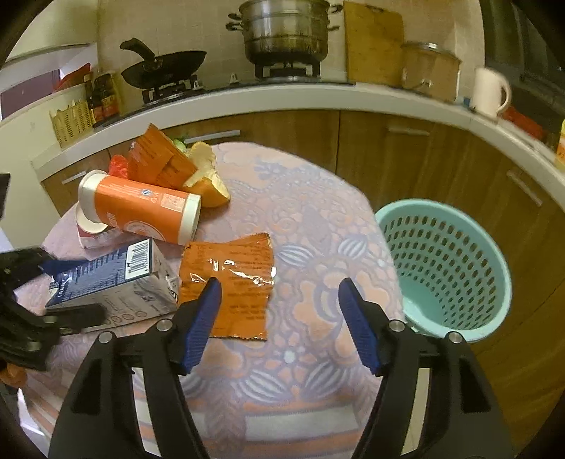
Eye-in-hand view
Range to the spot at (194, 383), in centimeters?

It's 11.7 centimeters away.

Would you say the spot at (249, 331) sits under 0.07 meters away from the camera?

no

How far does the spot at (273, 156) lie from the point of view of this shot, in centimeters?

Around 34.7 centimeters.

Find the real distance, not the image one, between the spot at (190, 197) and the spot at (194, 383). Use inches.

Best guess: 6.2 inches.

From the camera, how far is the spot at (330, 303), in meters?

Approximately 0.163 meters.

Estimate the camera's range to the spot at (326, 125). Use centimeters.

I'd say 45.3 centimeters.

